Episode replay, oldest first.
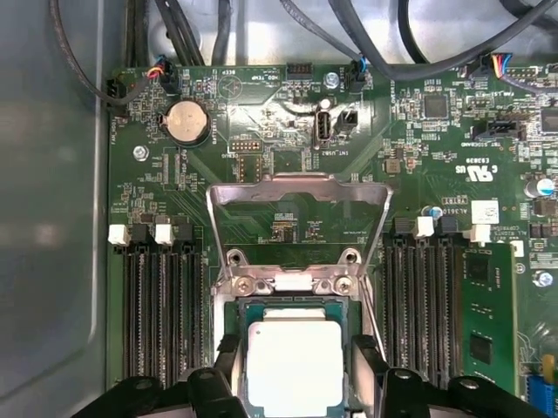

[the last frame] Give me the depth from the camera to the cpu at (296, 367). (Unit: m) 0.154 m
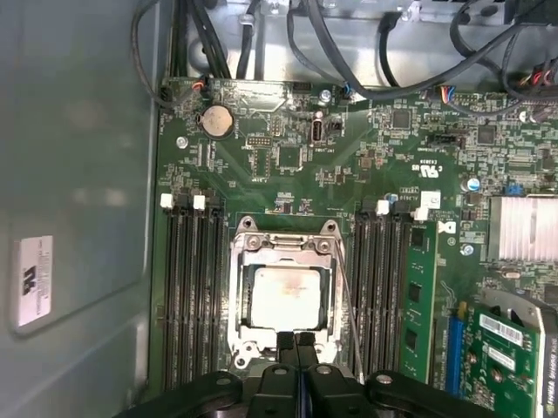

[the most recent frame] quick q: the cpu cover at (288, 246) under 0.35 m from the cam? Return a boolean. true
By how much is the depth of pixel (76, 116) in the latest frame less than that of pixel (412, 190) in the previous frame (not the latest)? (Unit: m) 0.026 m
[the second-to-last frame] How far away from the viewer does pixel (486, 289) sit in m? 0.144 m
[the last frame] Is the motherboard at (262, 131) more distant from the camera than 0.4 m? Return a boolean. false
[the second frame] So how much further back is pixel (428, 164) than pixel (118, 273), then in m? 0.044 m
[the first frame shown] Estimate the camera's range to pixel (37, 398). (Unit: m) 0.123 m
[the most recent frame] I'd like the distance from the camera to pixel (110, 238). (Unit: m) 0.177 m
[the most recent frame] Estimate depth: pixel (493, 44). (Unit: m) 0.211 m
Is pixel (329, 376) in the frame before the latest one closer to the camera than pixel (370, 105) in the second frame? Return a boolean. true
